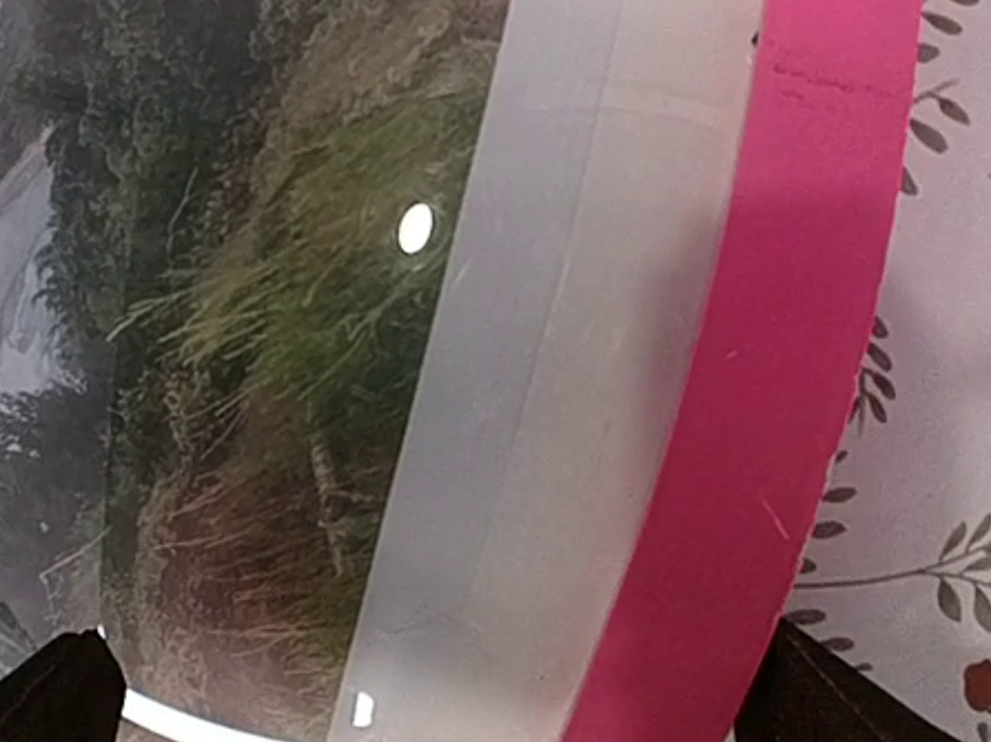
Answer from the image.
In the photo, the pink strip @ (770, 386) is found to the right of the gripper.
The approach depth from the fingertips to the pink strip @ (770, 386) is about 1.3 cm.
